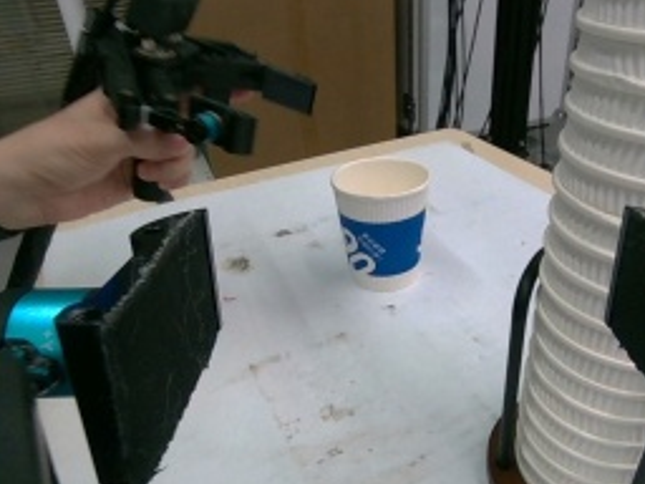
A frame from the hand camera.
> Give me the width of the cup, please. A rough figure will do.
63 mm
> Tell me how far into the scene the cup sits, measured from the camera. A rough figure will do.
458 mm
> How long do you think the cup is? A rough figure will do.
109 mm
